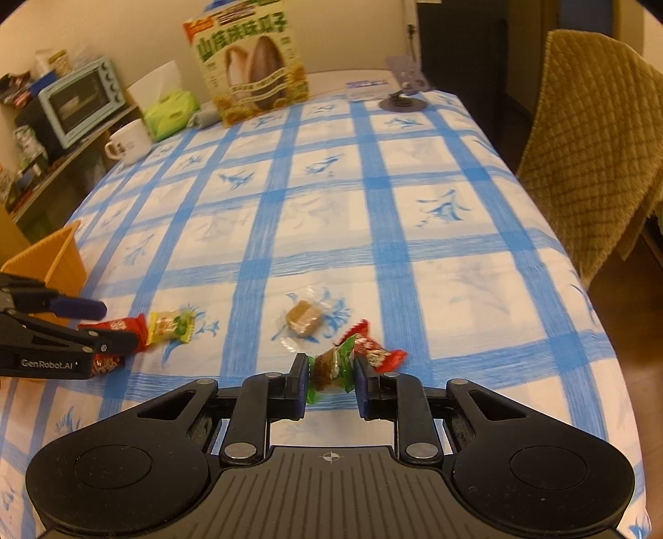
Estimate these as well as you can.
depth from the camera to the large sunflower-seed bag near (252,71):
0.463 metres
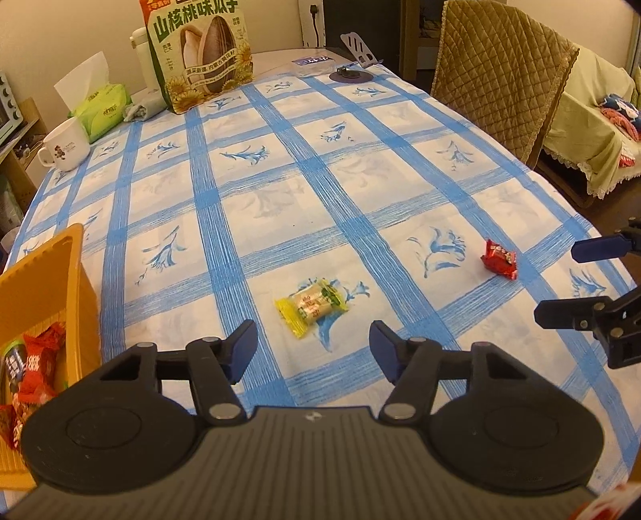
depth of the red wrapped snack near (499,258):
0.208 metres
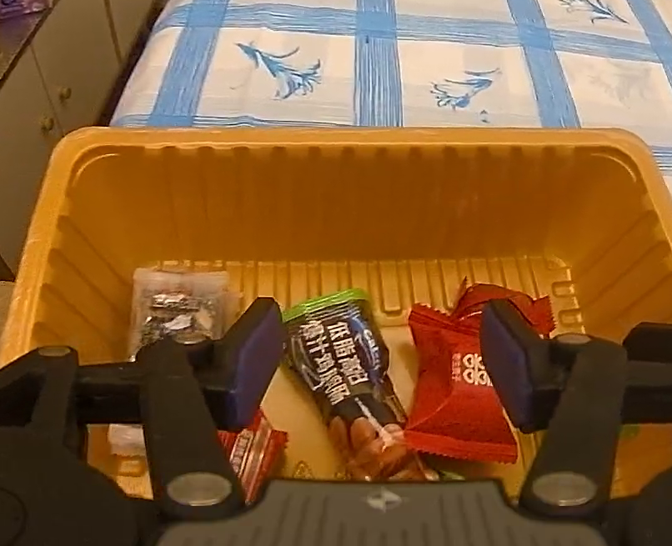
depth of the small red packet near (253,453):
0.199 metres
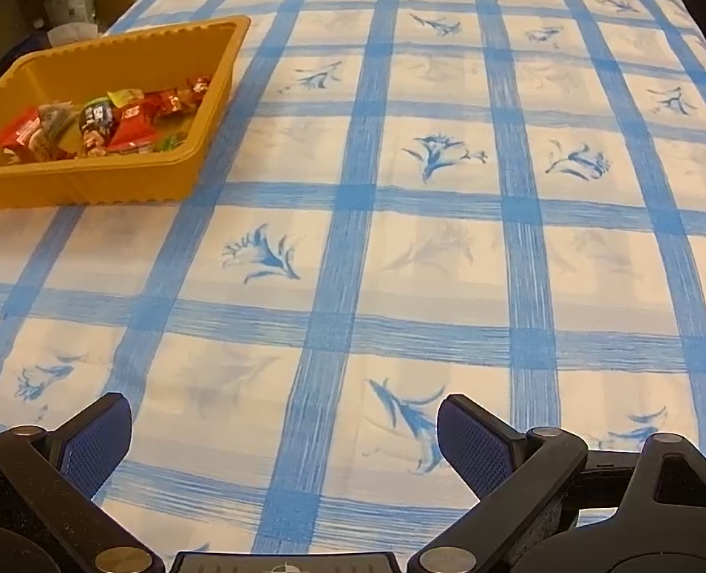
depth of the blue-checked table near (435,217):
0.375 metres
